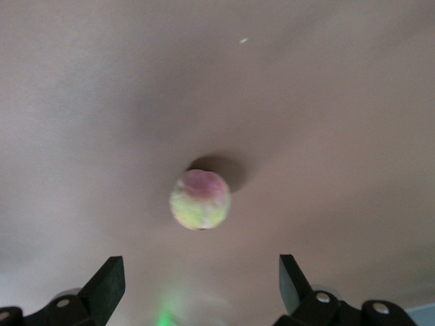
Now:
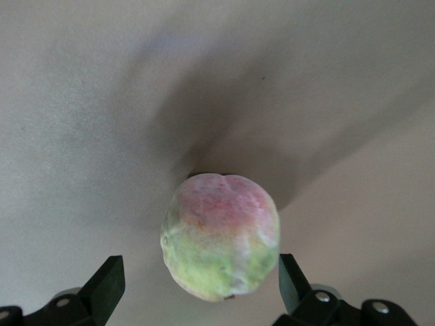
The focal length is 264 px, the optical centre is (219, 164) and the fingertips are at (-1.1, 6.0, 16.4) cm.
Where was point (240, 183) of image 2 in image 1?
[211, 177]
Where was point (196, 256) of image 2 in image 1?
[187, 208]
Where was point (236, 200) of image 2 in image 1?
[208, 185]
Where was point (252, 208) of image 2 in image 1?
[214, 190]
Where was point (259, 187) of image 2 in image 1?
[221, 179]
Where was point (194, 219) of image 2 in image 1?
[187, 192]
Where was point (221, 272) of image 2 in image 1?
[198, 217]
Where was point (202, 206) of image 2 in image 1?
[192, 186]
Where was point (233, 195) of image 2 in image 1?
[206, 182]
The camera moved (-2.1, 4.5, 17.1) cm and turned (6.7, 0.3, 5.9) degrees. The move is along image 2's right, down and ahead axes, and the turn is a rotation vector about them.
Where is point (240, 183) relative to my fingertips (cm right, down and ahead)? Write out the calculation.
Same point in image 1: (211, 177)
Lens distortion: small, but there's too little parallax to triangulate reliably
Estimated depth: about 18.2 cm
Right of the camera = (x - centre x) * depth / focal length = (240 - 219) * 18.2 / 264 = 1.4 cm
Down from the camera = (y - centre y) * depth / focal length = (183 - 164) * 18.2 / 264 = 1.3 cm
From the fingertips = (right, down, depth) - fingertips = (1.4, 1.3, 18.2) - (-1.1, 6.0, 16.4) = (2.5, -4.7, 1.8) cm
Between the fingers? no
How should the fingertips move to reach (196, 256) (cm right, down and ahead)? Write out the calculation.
Same point in image 1: (187, 208)
Lens distortion: small, but there's too little parallax to triangulate reliably
Estimated depth: about 16.0 cm
Right of the camera = (x - centre x) * depth / focal length = (196 - 219) * 16.0 / 264 = -1.4 cm
Down from the camera = (y - centre y) * depth / focal length = (256 - 164) * 16.0 / 264 = 5.6 cm
From the fingertips = (right, down, depth) - fingertips = (-1.4, 5.6, 16.0) - (-1.1, 6.0, 16.4) = (-0.3, -0.4, -0.4) cm
Between the fingers? yes
